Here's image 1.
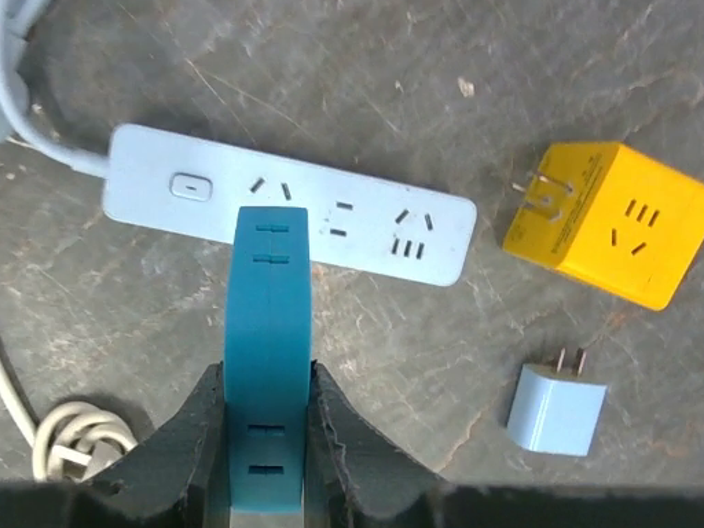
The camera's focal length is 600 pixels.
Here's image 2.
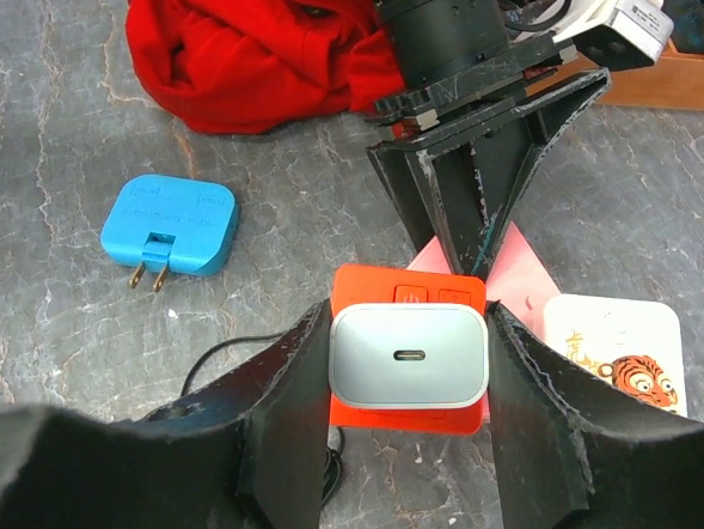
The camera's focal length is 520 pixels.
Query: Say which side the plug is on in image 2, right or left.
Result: left
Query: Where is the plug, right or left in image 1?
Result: right
